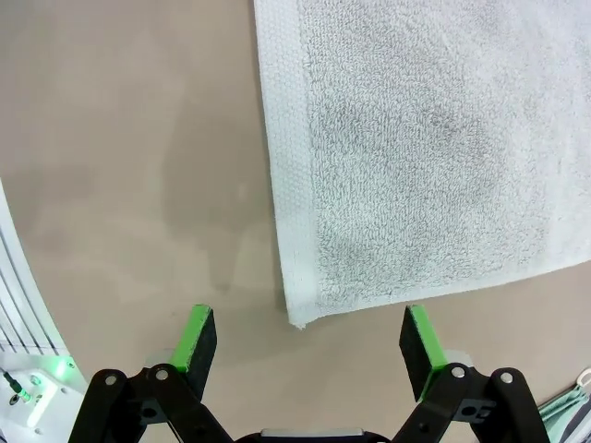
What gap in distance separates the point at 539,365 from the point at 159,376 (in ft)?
1.032

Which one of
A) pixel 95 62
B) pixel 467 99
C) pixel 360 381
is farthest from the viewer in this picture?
pixel 360 381

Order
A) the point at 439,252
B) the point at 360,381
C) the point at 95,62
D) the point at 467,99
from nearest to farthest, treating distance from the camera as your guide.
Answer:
the point at 95,62, the point at 467,99, the point at 439,252, the point at 360,381

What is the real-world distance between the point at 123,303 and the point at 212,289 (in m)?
0.051

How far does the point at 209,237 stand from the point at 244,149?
43 mm

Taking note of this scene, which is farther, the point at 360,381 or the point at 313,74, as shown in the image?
the point at 360,381

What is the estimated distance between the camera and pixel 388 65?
0.417ft

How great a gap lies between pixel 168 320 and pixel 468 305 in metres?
0.175

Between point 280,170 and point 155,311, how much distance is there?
0.098m

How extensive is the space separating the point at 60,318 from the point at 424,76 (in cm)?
23.0

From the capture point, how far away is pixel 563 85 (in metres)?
0.135

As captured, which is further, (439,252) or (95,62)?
(439,252)

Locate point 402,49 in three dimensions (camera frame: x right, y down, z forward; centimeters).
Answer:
(4.4, -7.6, 12.4)

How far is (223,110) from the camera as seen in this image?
0.418 ft

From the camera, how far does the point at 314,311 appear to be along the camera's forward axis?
0.563ft

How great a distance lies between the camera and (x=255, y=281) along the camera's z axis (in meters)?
0.160

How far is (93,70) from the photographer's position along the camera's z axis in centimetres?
11.2

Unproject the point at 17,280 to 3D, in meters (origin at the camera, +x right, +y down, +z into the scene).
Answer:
(-0.327, 0.060, 0.289)

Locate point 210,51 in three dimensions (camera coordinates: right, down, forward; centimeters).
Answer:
(-3.5, -7.0, 11.7)

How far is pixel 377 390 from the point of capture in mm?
206

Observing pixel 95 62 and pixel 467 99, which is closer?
pixel 95 62

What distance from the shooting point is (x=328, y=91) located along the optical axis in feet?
0.424

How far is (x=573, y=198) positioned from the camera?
0.542 feet
